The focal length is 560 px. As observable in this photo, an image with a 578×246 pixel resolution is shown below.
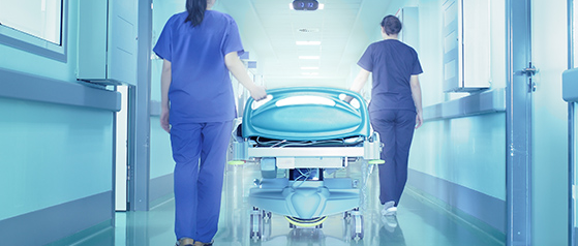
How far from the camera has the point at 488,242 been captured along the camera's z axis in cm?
355

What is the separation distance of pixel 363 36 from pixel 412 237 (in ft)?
33.1

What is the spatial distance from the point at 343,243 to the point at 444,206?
7.25ft

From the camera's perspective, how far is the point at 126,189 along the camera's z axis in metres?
4.93

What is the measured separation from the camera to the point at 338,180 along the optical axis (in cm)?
363

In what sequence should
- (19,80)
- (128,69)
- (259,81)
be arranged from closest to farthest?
(19,80), (128,69), (259,81)

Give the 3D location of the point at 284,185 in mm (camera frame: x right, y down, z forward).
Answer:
(-26, 399, 3573)

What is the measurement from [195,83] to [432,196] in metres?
3.60

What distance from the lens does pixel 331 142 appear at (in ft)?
10.7

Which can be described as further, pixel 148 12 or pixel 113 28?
pixel 148 12

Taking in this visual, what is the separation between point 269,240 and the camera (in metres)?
3.56

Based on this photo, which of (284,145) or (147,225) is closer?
(284,145)

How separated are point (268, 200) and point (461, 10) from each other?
6.13 feet

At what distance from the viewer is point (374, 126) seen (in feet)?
14.5

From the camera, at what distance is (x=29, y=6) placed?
3.30 metres

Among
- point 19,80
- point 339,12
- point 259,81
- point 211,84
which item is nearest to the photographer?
point 19,80

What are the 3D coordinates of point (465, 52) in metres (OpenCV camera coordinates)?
(1.22, -0.49, 3.83)

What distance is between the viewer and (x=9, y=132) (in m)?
2.68

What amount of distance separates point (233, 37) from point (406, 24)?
170 inches

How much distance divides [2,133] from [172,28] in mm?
1071

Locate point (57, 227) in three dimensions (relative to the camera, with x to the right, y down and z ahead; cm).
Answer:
(-130, 59, 317)

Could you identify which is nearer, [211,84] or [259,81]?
[211,84]

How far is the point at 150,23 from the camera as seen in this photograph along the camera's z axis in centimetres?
521
